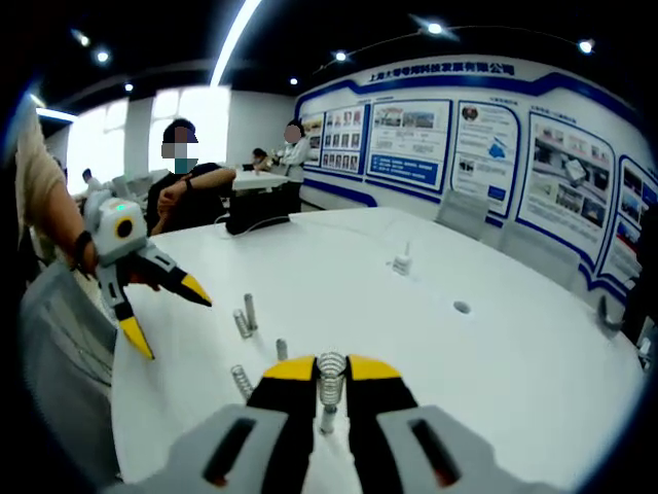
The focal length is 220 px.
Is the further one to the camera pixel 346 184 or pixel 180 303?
pixel 346 184

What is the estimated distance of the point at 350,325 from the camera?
31.7 cm

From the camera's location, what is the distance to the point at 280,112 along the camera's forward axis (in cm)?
403.0

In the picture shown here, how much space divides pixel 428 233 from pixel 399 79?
7.931 feet

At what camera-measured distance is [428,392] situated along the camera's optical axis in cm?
20.8

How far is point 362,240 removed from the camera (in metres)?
0.652

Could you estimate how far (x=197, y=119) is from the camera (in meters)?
3.081

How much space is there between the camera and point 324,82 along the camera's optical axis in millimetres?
3133

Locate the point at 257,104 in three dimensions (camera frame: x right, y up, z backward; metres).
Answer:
(-1.618, 3.253, -3.666)

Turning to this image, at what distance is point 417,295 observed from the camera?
40.5cm

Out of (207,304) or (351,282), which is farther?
(351,282)

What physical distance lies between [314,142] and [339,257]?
3892mm

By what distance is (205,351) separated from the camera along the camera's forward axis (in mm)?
232

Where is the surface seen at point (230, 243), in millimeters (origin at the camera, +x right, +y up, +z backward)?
(-279, 31, -551)

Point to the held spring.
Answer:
[331, 375]

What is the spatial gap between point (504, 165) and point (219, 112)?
478.3 centimetres

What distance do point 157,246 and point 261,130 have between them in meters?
4.537

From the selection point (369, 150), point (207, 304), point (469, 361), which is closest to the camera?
point (207, 304)
